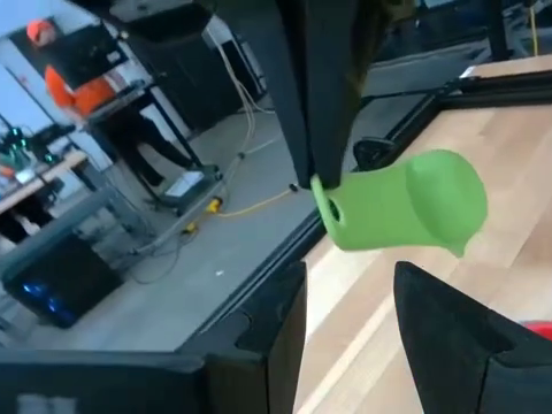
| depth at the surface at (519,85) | 0.57m |
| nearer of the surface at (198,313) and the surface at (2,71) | the surface at (198,313) |
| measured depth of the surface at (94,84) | 3.00m |
